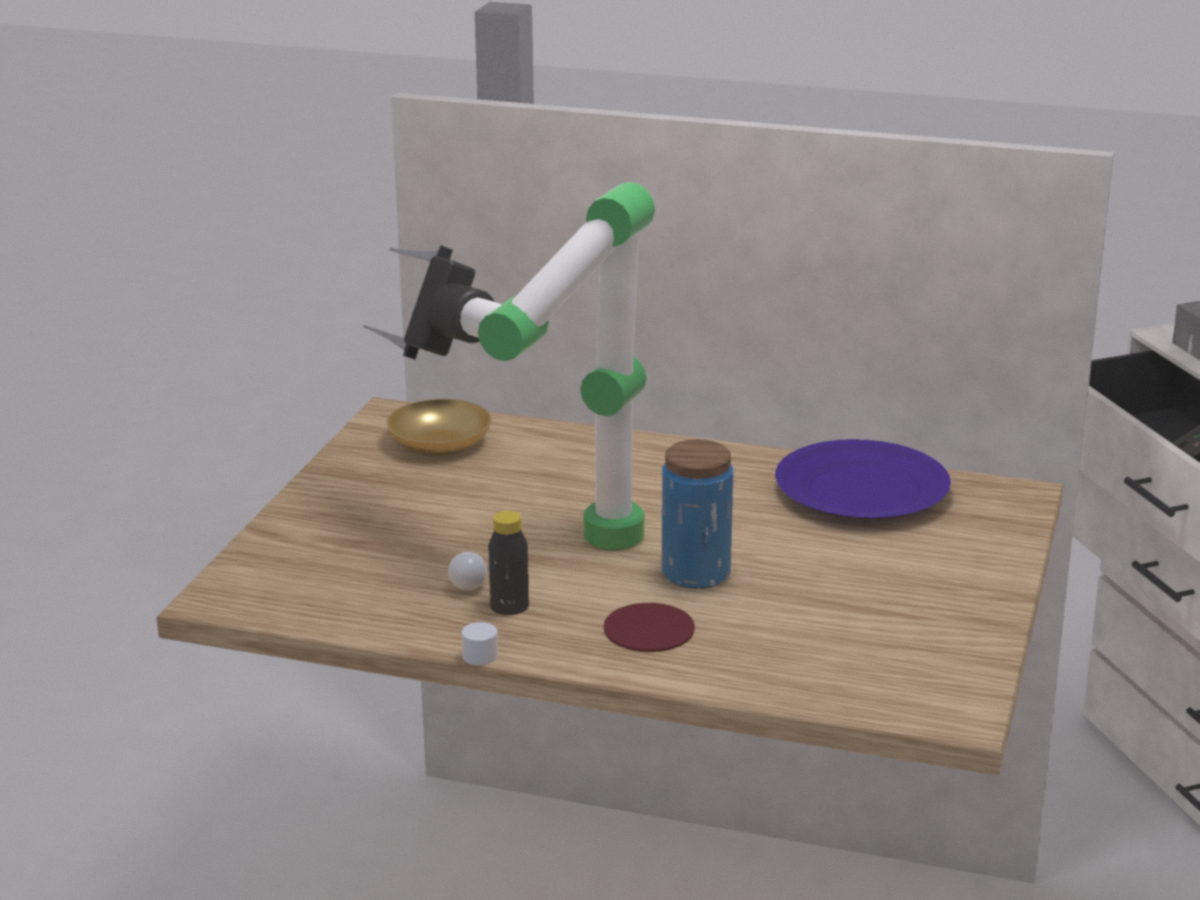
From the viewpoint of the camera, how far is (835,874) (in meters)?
2.967

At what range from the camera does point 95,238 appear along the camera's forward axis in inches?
213.12

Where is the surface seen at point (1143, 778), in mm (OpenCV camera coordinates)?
(843, 509, 3178)

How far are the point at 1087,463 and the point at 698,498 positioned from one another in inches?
35.03

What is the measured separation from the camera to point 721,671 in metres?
2.130

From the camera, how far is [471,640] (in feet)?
6.997

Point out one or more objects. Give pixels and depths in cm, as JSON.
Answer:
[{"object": "coaster", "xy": [649, 627], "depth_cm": 220.3}, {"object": "bowl", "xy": [439, 425], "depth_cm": 266.0}]

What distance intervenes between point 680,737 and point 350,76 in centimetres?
425.8

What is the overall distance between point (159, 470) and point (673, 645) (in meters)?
2.228

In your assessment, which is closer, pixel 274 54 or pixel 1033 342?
pixel 1033 342

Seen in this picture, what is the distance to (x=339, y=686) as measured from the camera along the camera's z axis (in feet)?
11.251

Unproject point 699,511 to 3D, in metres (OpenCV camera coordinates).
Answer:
(0.109, 0.067, 2.237)

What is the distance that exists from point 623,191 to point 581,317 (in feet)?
1.911

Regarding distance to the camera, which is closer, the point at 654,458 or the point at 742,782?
the point at 654,458

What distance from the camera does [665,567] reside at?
2292 millimetres

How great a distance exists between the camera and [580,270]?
219.3 cm

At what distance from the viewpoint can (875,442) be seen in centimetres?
257.4

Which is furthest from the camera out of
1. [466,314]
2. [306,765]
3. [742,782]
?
[306,765]
